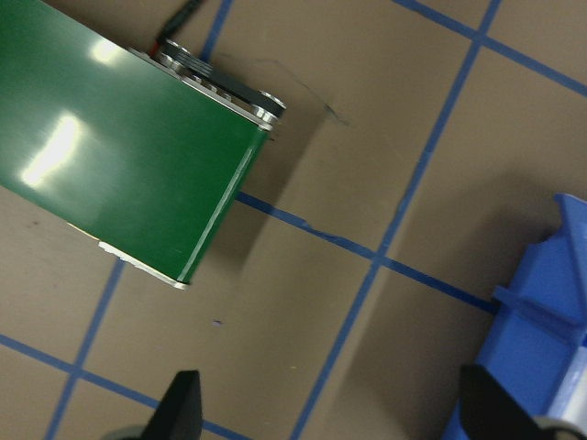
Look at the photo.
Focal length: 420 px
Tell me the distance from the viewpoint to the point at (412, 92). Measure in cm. 43 centimeters
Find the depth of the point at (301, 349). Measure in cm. 45 centimeters
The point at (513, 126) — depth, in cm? 43 centimeters
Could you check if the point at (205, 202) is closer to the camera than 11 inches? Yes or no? No
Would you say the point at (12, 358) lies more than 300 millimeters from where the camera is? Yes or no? Yes
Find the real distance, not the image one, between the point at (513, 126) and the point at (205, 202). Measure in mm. 316 millimeters
